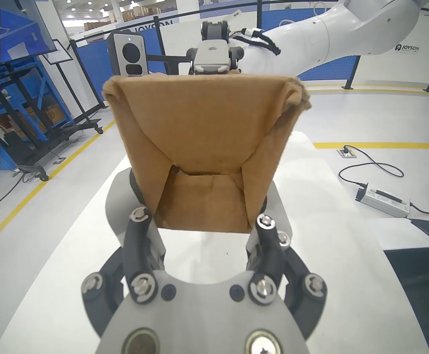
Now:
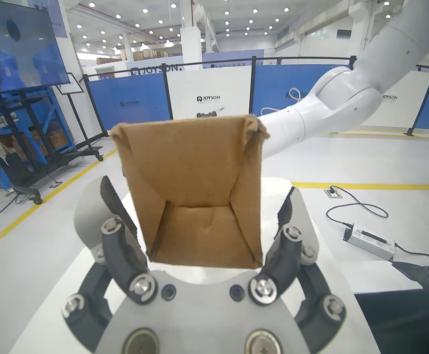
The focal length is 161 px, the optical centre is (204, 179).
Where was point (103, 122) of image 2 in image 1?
[98, 93]
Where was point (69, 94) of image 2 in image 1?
[57, 63]
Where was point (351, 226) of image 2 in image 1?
[365, 185]
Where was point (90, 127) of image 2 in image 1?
[86, 98]
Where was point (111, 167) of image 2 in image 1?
[112, 139]
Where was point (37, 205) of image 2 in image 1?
[44, 182]
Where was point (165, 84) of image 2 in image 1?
[159, 40]
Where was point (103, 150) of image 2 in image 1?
[102, 122]
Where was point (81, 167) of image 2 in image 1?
[82, 141]
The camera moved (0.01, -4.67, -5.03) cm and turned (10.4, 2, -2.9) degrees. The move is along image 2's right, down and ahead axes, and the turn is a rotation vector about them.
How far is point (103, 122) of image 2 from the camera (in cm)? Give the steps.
In image 1: (98, 93)
Lens distortion: too large to triangulate
Estimated depth ≈ 316.4 cm
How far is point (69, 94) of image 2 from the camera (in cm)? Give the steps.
In image 1: (57, 63)
Lens distortion: too large to triangulate
Estimated depth ≈ 212.7 cm
